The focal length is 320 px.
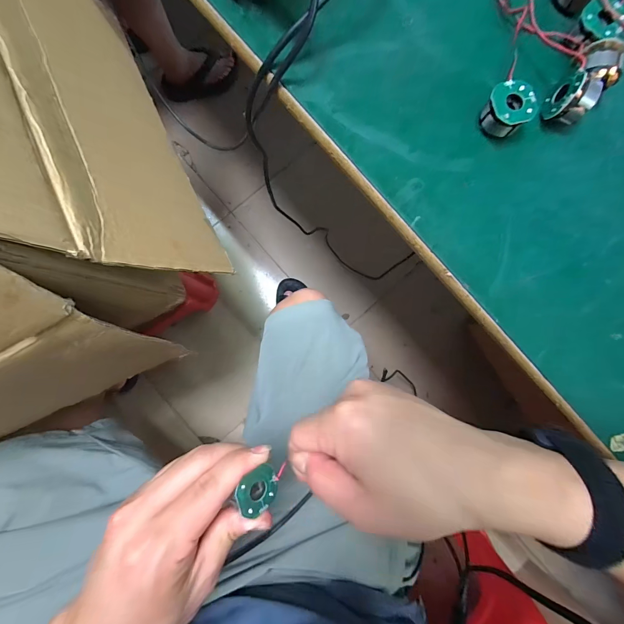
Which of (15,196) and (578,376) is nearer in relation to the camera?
(15,196)

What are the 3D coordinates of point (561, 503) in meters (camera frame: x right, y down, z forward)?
(0.123, 0.094, 0.160)

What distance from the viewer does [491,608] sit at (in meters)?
0.611

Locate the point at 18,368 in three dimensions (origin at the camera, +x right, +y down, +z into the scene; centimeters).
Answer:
(-25.7, 5.0, 28.3)

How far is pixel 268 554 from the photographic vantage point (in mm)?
342

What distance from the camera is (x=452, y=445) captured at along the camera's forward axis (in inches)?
6.92

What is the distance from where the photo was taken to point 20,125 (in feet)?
0.796

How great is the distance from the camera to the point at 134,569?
167 mm

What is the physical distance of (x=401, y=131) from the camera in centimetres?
23.9

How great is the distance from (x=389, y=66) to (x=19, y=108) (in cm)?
28.7

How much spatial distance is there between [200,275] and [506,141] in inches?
31.72

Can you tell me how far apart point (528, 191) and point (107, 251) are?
0.334 meters

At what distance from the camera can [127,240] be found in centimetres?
29.8

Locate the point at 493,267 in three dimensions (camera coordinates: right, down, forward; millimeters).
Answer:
(130, -32, 232)

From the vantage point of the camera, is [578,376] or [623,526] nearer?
[623,526]

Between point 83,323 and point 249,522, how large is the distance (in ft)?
0.653

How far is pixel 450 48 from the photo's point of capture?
0.247m

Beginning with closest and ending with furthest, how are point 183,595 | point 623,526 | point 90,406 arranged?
point 623,526
point 183,595
point 90,406

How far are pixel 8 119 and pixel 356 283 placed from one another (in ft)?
2.675

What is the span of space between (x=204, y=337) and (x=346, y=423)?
2.878 feet

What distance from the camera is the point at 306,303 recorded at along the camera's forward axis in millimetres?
452

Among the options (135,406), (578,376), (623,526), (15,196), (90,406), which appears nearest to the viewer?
(623,526)

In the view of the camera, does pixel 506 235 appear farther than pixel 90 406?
No
